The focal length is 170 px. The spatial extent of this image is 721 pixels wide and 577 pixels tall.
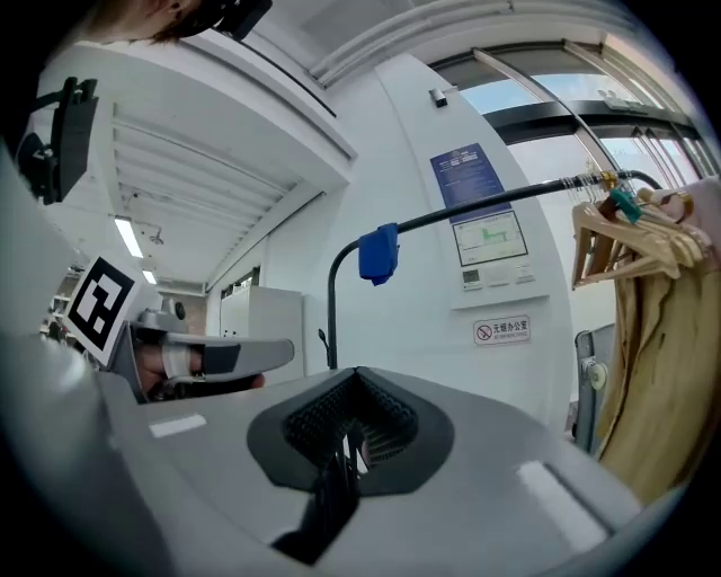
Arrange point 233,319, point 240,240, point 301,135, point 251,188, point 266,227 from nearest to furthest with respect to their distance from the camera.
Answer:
1. point 301,135
2. point 233,319
3. point 251,188
4. point 266,227
5. point 240,240

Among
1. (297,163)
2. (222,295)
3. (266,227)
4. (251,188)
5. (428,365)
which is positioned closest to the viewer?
(428,365)

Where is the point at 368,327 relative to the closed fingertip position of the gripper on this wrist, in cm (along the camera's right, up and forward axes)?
(5.9, -18.2, 85.0)

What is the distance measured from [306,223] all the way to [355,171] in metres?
0.613

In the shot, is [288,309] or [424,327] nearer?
[424,327]

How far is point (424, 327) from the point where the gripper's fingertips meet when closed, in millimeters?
764

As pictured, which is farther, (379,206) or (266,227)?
(266,227)

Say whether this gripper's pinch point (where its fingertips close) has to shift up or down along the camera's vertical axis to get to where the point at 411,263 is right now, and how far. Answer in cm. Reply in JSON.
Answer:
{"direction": "up", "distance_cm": 17.4}

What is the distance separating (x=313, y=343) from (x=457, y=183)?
135.4 cm

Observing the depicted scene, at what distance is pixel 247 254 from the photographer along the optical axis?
226.9cm

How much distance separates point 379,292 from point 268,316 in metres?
0.733

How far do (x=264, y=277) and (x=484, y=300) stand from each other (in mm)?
2054

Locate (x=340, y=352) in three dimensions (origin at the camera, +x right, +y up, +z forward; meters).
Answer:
(-0.122, -0.422, 1.047)

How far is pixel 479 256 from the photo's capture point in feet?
2.123

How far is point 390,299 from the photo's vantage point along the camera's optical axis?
2.965ft

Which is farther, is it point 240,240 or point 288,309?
point 240,240

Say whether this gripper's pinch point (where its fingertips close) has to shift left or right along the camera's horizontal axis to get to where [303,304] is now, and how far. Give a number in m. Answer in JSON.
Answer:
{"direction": "left", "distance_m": 0.445}

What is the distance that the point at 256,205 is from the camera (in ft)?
5.456

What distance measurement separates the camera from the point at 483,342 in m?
0.628

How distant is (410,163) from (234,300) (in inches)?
61.49

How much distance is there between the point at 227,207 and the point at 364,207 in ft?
5.570

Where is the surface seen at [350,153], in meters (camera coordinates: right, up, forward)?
(-0.073, 1.096, 1.197)

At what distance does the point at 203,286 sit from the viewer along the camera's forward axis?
4116 mm

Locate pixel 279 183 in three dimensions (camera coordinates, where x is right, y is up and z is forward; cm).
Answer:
(-79.5, 102.9, 145.2)

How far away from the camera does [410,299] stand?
84.1cm

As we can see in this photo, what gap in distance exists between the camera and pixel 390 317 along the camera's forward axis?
35.11 inches

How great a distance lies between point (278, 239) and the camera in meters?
1.741
